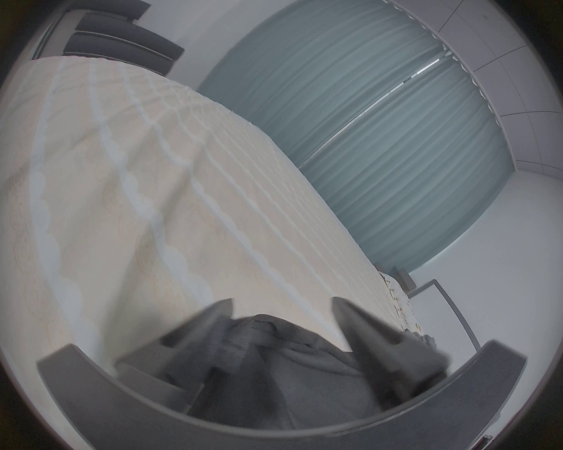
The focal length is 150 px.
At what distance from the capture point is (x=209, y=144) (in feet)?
0.78

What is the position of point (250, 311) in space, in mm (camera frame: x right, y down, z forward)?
(-26, 74, 117)

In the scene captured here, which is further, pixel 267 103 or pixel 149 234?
pixel 267 103

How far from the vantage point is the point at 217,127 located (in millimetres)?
326

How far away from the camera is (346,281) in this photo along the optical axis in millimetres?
353

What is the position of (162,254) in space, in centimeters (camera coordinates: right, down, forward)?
(-8.2, 2.1, 8.8)

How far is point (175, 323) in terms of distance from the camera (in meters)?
0.07

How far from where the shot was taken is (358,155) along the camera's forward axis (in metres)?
1.20

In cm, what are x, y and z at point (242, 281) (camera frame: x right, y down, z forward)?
(-3.5, 5.1, 13.1)

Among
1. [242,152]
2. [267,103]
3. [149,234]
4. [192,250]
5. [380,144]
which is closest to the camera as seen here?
[149,234]

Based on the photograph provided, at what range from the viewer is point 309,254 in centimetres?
28.0

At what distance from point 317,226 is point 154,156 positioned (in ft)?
1.36

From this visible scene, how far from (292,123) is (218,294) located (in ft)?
5.06

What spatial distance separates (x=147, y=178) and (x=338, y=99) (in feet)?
5.26

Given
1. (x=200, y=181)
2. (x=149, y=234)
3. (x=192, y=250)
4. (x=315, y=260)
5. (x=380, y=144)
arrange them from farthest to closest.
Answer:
(x=380, y=144), (x=315, y=260), (x=200, y=181), (x=192, y=250), (x=149, y=234)

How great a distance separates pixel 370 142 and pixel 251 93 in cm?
126.9

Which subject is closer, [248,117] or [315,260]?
[315,260]

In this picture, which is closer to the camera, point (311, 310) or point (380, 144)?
point (311, 310)

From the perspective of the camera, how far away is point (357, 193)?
131.1 cm

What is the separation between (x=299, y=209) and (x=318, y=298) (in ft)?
0.86

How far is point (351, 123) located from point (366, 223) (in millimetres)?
951

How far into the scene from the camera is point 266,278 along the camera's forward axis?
157mm

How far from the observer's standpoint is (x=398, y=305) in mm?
828
